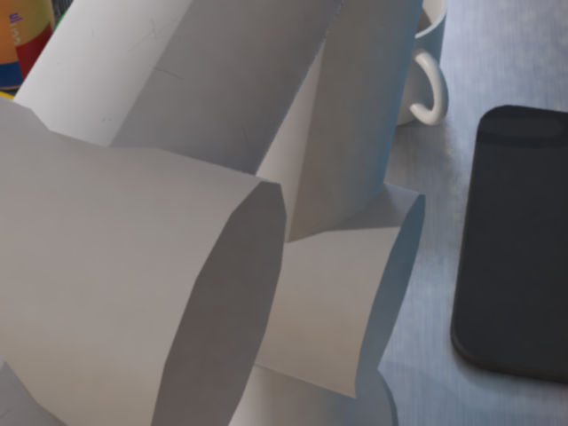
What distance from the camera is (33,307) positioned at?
1.080ft

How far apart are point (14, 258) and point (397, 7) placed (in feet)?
0.777

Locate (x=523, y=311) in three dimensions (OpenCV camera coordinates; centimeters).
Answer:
(15.3, 6.3, 81.4)

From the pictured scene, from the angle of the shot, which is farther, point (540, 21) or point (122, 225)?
point (540, 21)

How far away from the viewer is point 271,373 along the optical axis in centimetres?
62.1

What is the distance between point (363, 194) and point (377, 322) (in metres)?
0.062

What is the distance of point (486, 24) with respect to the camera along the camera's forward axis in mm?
983

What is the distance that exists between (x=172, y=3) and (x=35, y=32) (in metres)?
0.556

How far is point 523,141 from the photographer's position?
89.9 centimetres

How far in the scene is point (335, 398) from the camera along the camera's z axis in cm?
66.3

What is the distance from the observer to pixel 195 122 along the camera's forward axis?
371 mm

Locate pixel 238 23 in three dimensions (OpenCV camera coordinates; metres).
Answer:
(-0.014, -0.057, 0.383)

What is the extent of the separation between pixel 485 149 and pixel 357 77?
0.388 meters

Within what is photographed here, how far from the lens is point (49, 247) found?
332 mm

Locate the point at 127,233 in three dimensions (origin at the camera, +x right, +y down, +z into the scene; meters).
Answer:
(-0.041, 0.005, 0.332)

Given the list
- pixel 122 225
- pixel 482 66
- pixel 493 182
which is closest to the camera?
pixel 122 225

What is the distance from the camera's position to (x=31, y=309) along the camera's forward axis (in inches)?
12.96

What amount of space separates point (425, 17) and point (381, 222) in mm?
394

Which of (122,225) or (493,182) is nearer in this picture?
(122,225)

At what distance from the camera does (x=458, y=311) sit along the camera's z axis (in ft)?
2.671

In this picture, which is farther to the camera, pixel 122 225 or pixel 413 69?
pixel 413 69

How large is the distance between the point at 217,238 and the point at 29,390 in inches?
2.51

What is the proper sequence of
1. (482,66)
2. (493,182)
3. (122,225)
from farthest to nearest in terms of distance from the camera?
1. (482,66)
2. (493,182)
3. (122,225)
